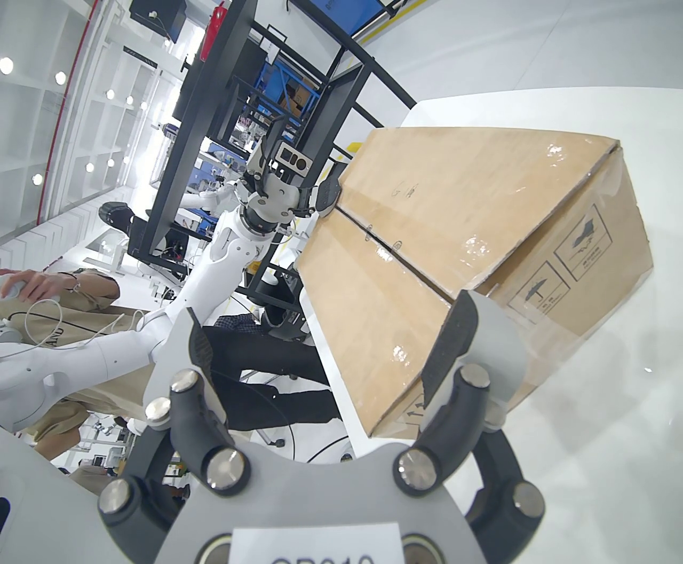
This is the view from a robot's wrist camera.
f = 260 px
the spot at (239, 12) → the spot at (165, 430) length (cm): 85
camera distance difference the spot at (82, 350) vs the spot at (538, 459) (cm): 22
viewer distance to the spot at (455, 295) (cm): 16
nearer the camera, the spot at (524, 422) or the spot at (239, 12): spot at (524, 422)
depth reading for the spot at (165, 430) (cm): 8
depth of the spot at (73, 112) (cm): 332
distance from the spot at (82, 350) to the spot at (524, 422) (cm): 68
